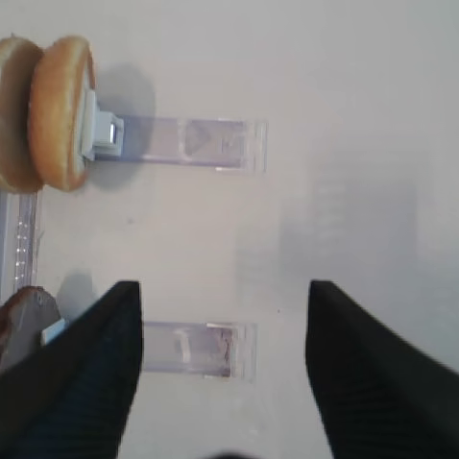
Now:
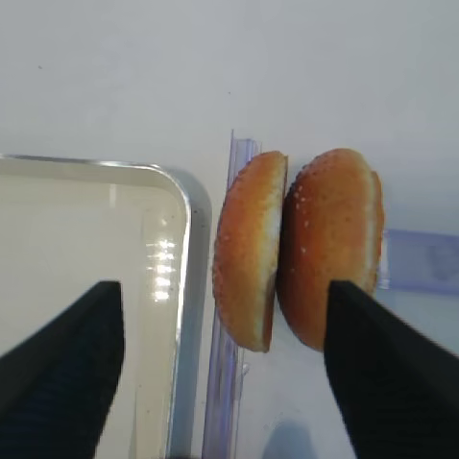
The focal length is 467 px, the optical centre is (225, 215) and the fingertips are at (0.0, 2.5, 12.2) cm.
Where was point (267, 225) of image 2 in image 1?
out of view
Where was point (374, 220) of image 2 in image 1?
[74, 77]
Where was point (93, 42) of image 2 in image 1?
out of view
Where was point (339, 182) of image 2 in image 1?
[54, 54]
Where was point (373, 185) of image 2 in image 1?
[78, 56]
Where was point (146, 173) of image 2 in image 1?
out of view
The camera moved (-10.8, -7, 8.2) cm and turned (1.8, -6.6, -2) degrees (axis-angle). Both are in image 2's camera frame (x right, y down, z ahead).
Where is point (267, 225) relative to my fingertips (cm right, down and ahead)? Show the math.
Same point in image 1: out of view, so can't triangulate
Depth ~ 18.0 cm
Right of the camera = (x - centre x) * depth / focal length = (267 - 225) * 18.0 / 467 = 1.6 cm
Down from the camera = (y - centre y) * depth / focal length = (225 - 215) * 18.0 / 467 = 0.4 cm
Offset = (right, down, depth) - fingertips = (1.6, 0.4, 18.0) - (0.0, 2.5, 12.2) = (1.6, -2.1, 5.8) cm
Between the fingers? no
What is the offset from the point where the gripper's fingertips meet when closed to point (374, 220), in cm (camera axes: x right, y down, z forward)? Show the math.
Same point in image 1: (74, 77)
Lens distortion: small
With the camera's turn undone = (74, 77) rotated by (-1.8, 6.6, 2) degrees = (137, 93)
Disparity in x = 137 - 374 = -237 px
Pixels from centre = 137 - 225 = -88 px
Depth = (focal length * move right - pixels from centre * move ahead) / disparity = (467 * (-10.8) - (-88) * 8.2) / (-237) = (-5043.6 - (-721.6)) / (-237) = -4322 / (-237) = 18.2 cm
Right of the camera = (x - centre x) * depth / focal length = (374 - 225) * 18.2 / 467 = 5.8 cm
Down from the camera = (y - centre y) * depth / focal length = (220 - 215) * 18.2 / 467 = 0.2 cm
Offset = (right, down, depth) - fingertips = (5.8, 0.2, 18.2) - (0.0, 2.5, 12.2) = (5.8, -2.3, 6.0) cm
Between the fingers? no
